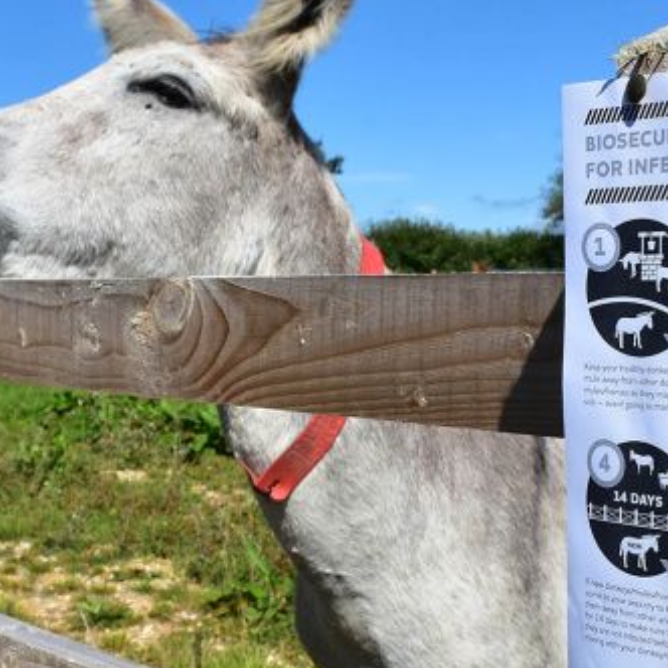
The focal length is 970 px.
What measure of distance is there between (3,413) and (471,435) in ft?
28.1

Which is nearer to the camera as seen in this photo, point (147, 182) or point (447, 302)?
point (447, 302)

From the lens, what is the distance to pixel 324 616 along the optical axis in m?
2.35

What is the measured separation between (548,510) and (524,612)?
0.32 metres

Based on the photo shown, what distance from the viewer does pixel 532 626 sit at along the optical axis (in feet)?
7.83

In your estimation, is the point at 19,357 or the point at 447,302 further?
the point at 19,357

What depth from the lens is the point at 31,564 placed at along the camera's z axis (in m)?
6.16

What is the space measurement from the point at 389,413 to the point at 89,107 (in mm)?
1667

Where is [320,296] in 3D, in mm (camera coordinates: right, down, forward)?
(-17, -46, 1217)

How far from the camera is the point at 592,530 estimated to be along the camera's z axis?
0.94 metres

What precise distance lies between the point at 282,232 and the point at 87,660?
1252 millimetres

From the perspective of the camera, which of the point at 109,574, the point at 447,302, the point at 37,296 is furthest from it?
the point at 109,574

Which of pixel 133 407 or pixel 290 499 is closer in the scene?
pixel 290 499

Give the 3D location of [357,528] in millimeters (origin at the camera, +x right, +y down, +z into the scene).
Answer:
(53, 453, 2244)

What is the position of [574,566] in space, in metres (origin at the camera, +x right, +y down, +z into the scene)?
(0.24, 0.23, 0.95)

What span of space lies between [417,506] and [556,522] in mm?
487

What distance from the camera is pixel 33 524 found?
22.2 ft

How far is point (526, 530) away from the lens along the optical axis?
2.49m

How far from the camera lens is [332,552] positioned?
7.35ft

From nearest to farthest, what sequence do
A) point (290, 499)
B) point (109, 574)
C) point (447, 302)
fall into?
point (447, 302)
point (290, 499)
point (109, 574)

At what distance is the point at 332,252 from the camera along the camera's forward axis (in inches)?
101

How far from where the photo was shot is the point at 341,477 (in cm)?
225

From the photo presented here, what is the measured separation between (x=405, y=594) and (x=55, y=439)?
684 centimetres
